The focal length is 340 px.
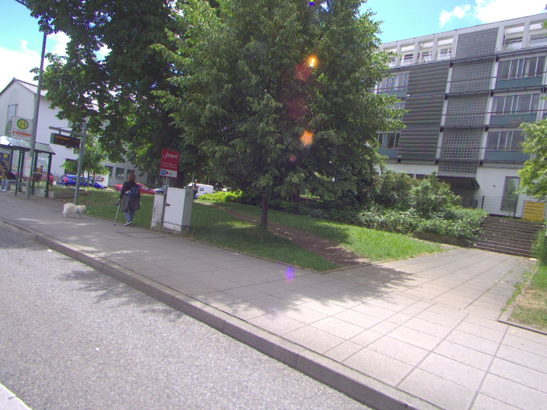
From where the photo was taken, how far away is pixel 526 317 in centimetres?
511

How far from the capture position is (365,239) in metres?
12.3

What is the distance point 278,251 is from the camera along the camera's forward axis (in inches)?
333

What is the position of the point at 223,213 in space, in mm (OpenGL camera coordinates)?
(-2268, -376, -15366)

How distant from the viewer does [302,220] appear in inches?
640

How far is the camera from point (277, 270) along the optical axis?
660 cm

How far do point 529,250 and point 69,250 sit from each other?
1787 centimetres

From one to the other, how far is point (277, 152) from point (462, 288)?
492 cm

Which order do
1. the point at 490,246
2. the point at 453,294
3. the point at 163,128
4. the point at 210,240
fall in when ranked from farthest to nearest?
the point at 163,128
the point at 490,246
the point at 210,240
the point at 453,294

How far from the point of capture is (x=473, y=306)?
548 cm

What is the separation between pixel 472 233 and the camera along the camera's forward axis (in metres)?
17.1

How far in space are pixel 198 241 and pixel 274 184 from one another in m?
2.50

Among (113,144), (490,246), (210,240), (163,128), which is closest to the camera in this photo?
(210,240)

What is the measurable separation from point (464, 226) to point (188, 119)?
14.1 m

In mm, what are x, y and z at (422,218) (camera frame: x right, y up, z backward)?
(8493, -741, -18887)

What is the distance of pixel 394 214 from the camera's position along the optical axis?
19.5m

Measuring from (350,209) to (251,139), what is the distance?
50.4 feet

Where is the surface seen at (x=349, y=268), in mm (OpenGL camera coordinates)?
(1745, -1380, -7590)

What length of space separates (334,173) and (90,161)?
80.1 feet

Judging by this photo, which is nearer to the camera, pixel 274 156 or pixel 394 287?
pixel 394 287

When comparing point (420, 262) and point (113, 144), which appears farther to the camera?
point (113, 144)

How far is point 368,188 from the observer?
2219cm
